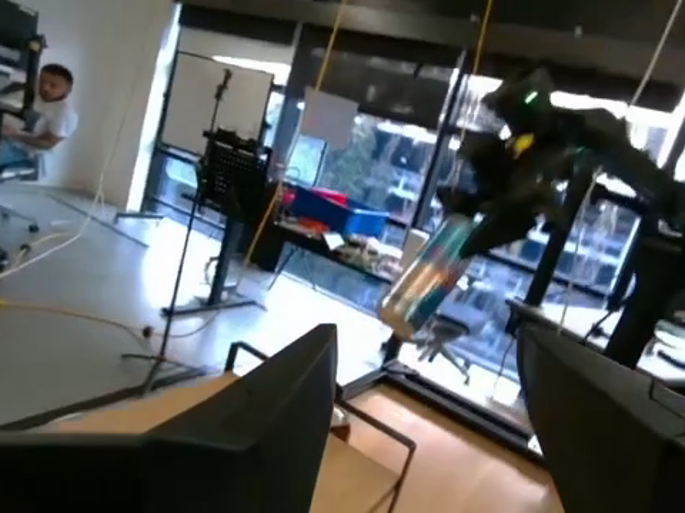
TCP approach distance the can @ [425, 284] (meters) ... 0.34
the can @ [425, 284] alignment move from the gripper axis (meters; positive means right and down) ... 0.03, 0.13
